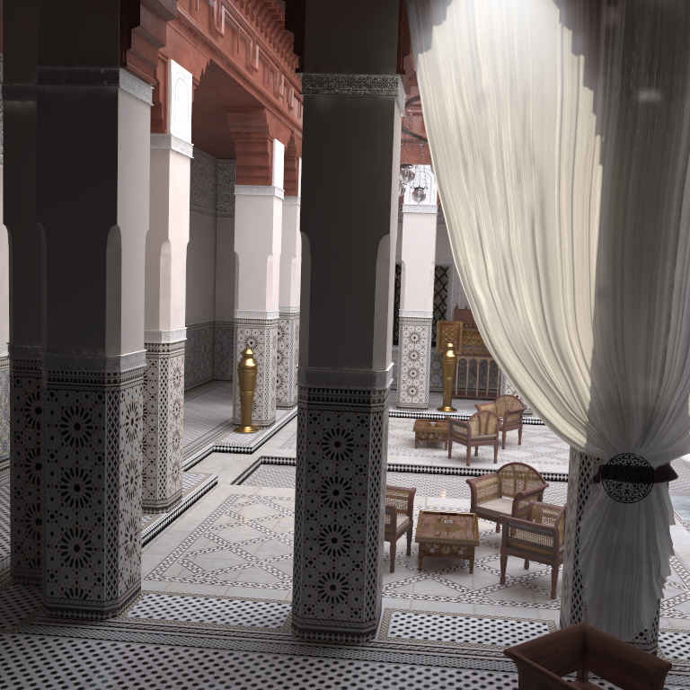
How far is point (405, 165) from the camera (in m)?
3.409
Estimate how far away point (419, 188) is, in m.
4.313
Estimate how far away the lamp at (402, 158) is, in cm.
406.4
